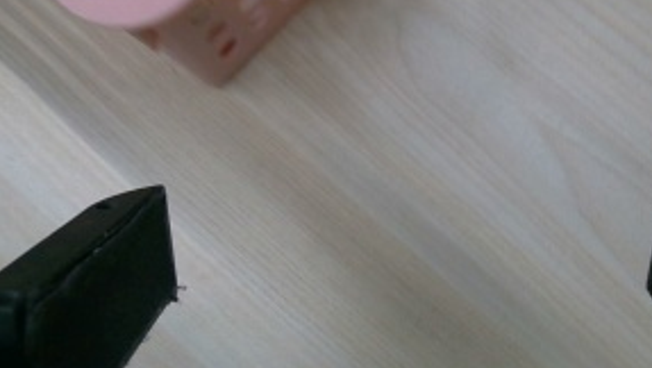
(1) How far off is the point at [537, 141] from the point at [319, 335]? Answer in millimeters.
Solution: 108 mm
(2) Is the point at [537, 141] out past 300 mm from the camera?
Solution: No
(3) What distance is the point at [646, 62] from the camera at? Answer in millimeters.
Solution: 181 mm
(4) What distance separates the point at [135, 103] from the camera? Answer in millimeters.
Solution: 197 mm
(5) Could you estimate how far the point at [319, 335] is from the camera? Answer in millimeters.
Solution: 181 mm
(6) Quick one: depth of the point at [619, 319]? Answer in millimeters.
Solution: 172 mm
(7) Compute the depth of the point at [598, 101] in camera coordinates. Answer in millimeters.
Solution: 181 mm
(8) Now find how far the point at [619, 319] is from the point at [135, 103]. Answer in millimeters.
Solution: 199 mm
